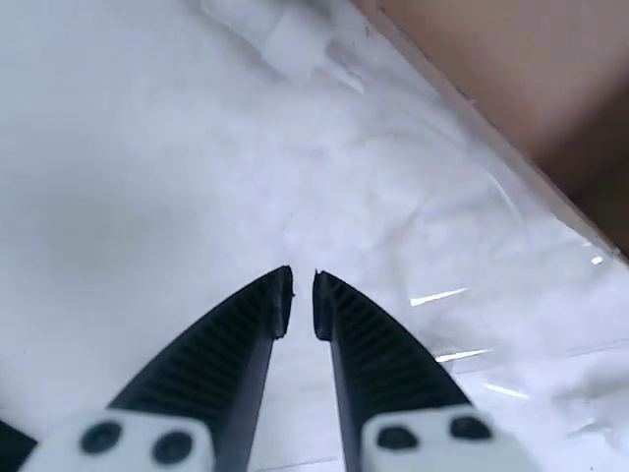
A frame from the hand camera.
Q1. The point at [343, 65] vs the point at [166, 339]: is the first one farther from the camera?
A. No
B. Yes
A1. A

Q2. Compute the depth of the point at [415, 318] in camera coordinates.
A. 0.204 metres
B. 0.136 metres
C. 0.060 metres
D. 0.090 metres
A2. A

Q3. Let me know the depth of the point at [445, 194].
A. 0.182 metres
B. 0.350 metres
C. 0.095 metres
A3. A

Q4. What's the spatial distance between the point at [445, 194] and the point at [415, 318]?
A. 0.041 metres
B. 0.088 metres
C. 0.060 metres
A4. C

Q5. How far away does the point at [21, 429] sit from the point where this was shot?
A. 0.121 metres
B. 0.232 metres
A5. B

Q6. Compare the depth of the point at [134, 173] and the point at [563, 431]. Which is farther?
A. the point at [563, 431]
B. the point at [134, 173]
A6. A

